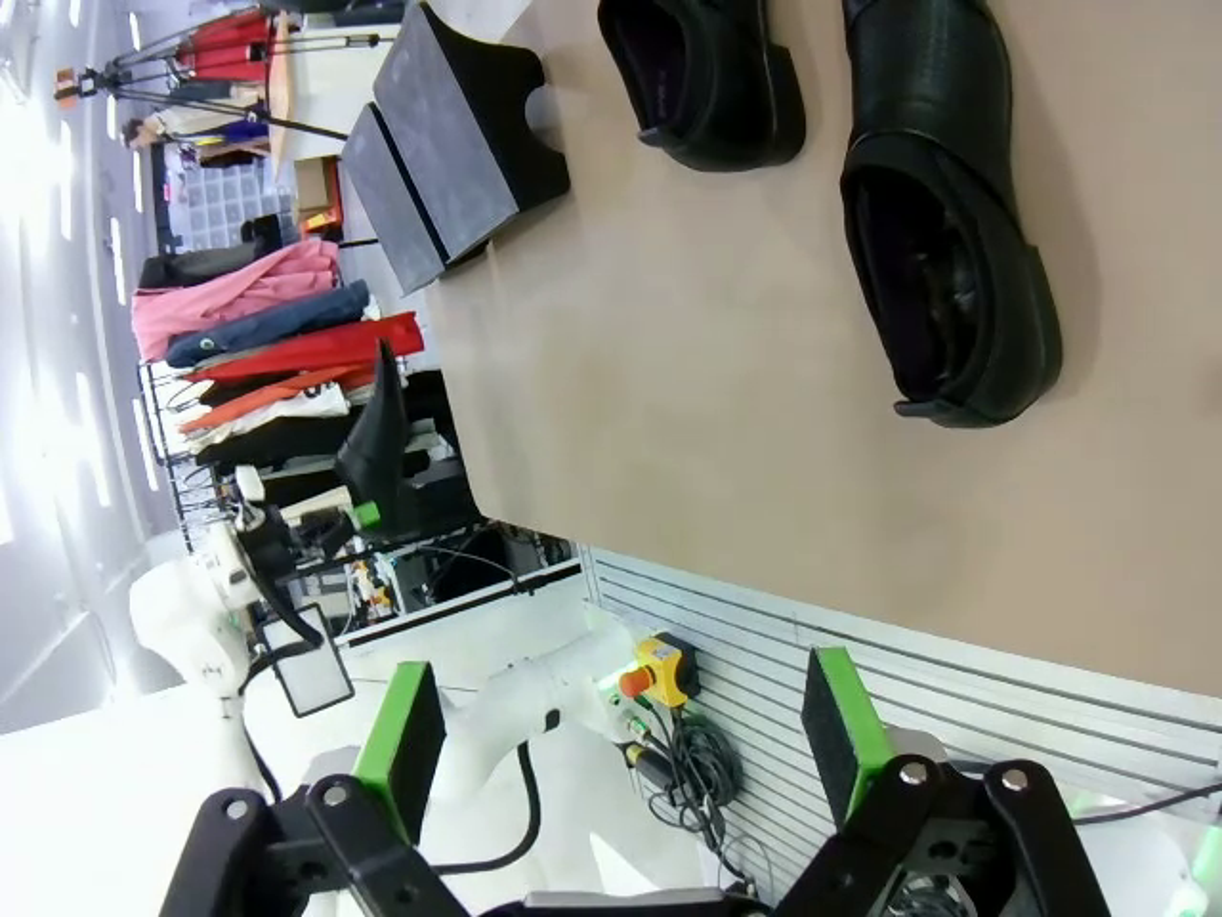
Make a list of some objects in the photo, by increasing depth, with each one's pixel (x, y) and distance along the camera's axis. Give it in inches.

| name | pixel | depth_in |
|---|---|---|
| black leather shoe | [963, 308] | 11.7 |
| black leather shoe | [707, 85] | 13.4 |
| pink shirt | [306, 268] | 77.4 |
| cardboard box | [316, 193] | 209.2 |

